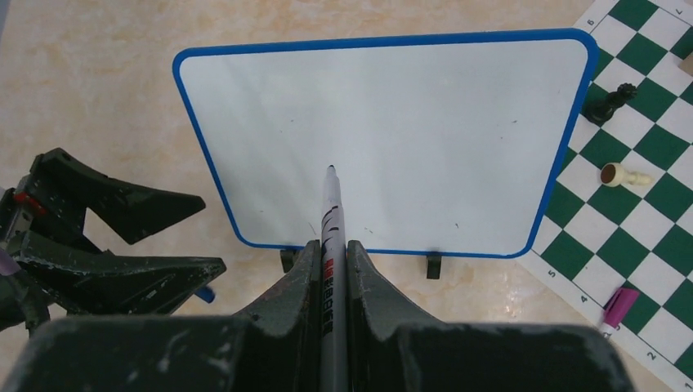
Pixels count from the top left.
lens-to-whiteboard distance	26 centimetres
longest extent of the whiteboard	30 centimetres
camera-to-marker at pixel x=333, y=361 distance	9 centimetres
